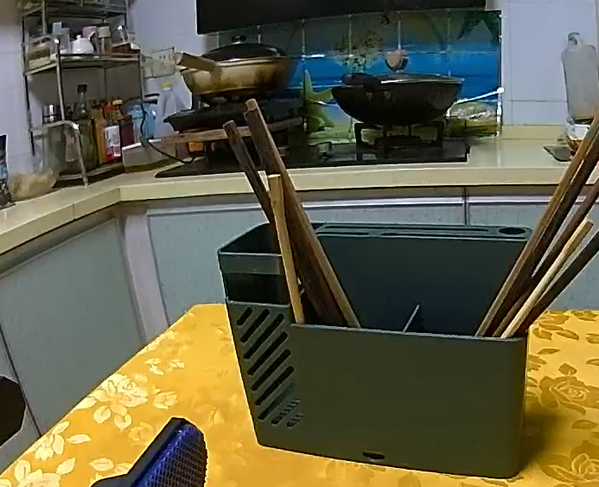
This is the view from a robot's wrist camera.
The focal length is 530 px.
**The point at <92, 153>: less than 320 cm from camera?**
yep

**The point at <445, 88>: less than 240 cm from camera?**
yep

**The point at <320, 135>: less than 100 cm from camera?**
nope

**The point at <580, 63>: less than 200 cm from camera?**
yep

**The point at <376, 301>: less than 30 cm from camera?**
nope

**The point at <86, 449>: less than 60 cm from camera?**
yep

